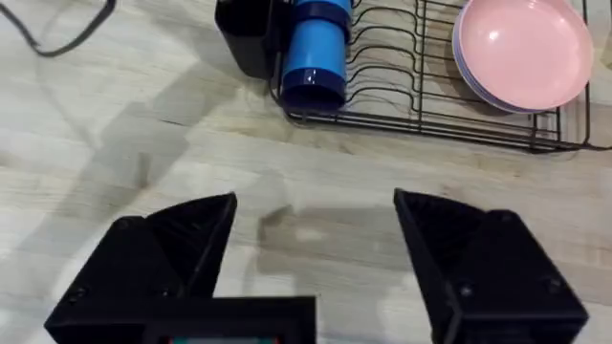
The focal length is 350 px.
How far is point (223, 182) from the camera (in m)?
0.438
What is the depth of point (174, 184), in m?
0.433
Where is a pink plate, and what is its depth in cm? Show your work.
Location: (521, 43)
Opposite edges: (454, 56), (593, 56)
Span in pixels = 593 - 454 = 139 px
True span: about 18.1 cm
Distance = focal length * true span / span in pixels = 350 * 18.1 / 139 = 45.6 cm
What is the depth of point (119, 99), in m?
0.447
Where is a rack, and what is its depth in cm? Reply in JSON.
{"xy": [421, 115], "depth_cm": 47.3}
